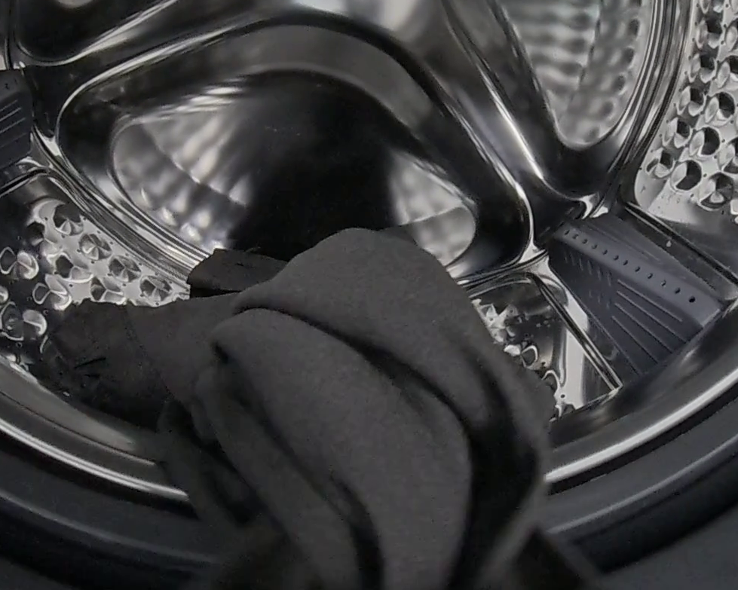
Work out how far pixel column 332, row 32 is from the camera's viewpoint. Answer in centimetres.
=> ~19.3 cm
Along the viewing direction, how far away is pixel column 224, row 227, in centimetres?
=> ~30.0 cm
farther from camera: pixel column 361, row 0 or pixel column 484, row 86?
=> Pixel column 484, row 86
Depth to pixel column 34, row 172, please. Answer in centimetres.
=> ~22.2 cm
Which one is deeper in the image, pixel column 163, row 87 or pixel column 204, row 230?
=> Pixel column 204, row 230
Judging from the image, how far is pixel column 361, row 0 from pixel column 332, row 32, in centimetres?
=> ~2.5 cm
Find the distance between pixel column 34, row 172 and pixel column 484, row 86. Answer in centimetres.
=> ~32.1 cm
